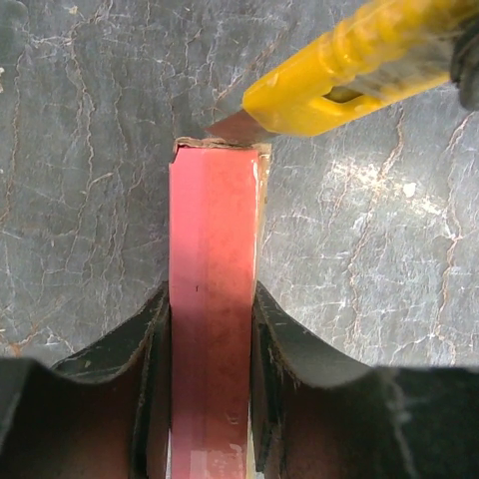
[request] Is the knife at pixel [361, 62] closer to the image's right edge than to its left edge?
[reply] Yes
[request] If a hook dragged the knife at pixel [361, 62] horizontally until it reached the nearer side edge of the picture, would it move right or left?
[reply] Right
